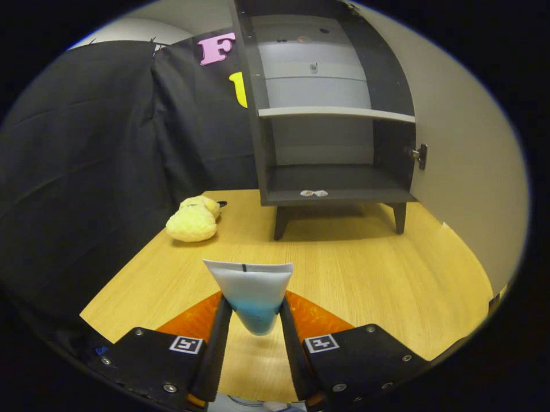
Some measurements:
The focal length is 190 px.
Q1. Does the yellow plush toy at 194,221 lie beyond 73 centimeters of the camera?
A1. No.

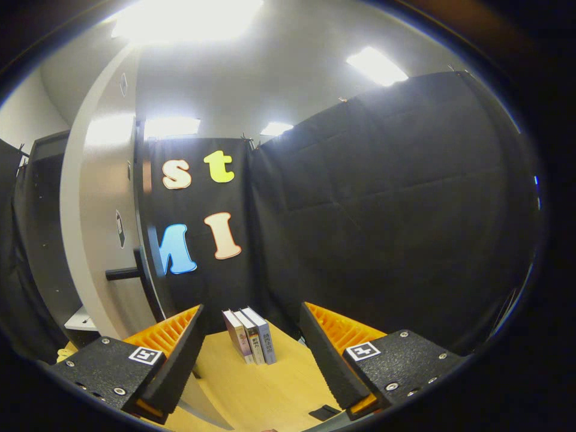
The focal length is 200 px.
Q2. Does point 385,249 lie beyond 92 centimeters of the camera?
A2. No.

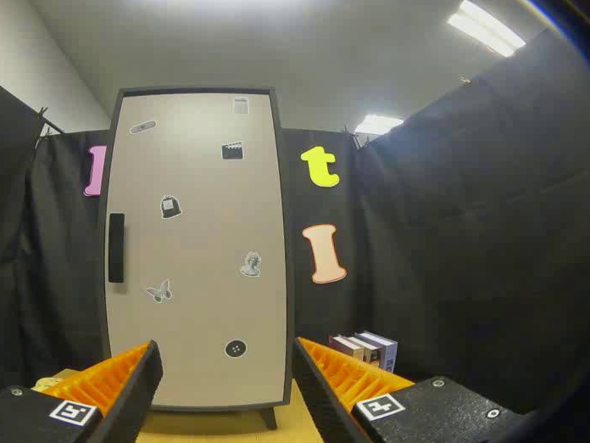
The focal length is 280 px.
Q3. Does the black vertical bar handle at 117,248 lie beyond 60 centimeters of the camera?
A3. No.

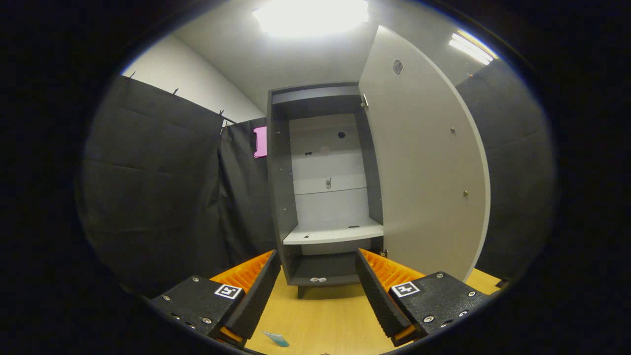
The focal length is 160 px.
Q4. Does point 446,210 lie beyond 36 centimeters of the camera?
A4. No.

